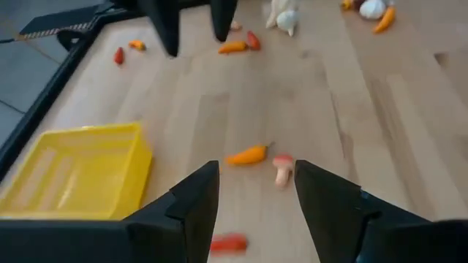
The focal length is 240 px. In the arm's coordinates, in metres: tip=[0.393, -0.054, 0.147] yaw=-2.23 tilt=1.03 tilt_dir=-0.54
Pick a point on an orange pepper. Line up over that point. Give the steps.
Orange pepper: at (247, 155)
Going straight down, the gripper lands at: (276, 250)
Gap right in the image ≈ -0.023 m
Gap up in the image ≈ 0.101 m
Image right, in the arm's axes = (cos(yaw), sin(yaw)) = (cos(-2.23), sin(-2.23)) = (-0.612, -0.790)
Image up, in the arm's axes = (-sin(yaw), cos(yaw)) = (0.790, -0.612)
Move = gap right · image right + gap up · image up = -0.023 · (-0.612, -0.790) + 0.101 · (0.790, -0.612) = (0.094, -0.044) m
Goal = tip + move = (0.393, -0.054) + (0.094, -0.044) = (0.487, -0.098) m
Distance to move = √(0.094² + (-0.044)²) = 0.104 m
Lined up before the move (within 0.02 m)? 0.104 ≥ 0.02, so no
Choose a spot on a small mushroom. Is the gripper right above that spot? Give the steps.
Small mushroom: at (282, 168)
Going straight down, the gripper lands at: (276, 250)
Gap right in the image ≈ 0.016 m
Gap up in the image ≈ 0.078 m
Image right, in the arm's axes = (cos(yaw), sin(yaw)) = (cos(-2.23), sin(-2.23)) = (-0.612, -0.790)
Image up, in the arm's axes = (-sin(yaw), cos(yaw)) = (0.790, -0.612)
Move = gap right · image right + gap up · image up = 0.016 · (-0.612, -0.790) + 0.078 · (0.790, -0.612) = (0.052, -0.060) m
Goal = tip + move = (0.393, -0.054) + (0.052, -0.060) = (0.445, -0.114) m
Distance to move = √(0.052² + (-0.060)²) = 0.079 m
Lined up (within 0.02 m)? 0.079 ≥ 0.02, so no
